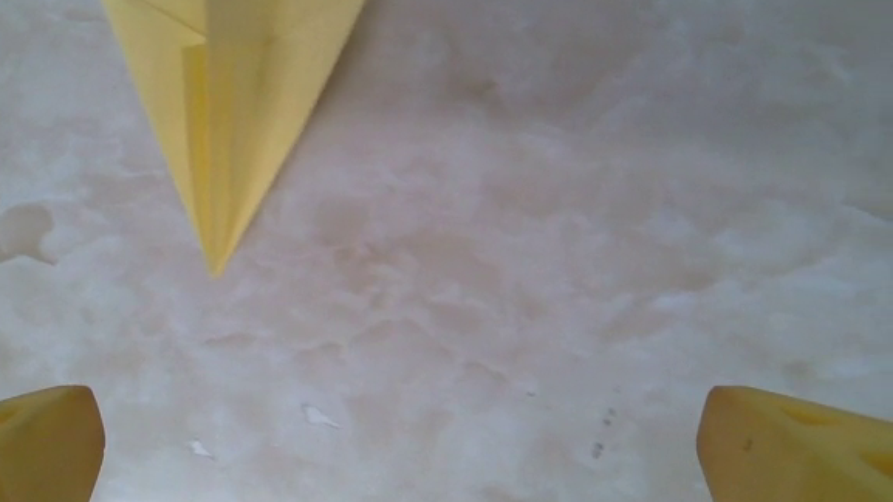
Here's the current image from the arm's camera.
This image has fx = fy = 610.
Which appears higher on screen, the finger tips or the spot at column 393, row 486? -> In the 2D image, the finger tips appear higher than the spot at column 393, row 486.
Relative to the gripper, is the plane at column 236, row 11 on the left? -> Yes
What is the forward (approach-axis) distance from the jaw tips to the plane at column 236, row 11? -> It's 0.19 metres.
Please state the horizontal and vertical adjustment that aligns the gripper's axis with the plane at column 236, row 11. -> Go 0.07 metres left and 0.03 metres up.
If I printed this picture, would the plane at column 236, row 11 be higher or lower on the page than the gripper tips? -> The plane at column 236, row 11 is higher in the picture.
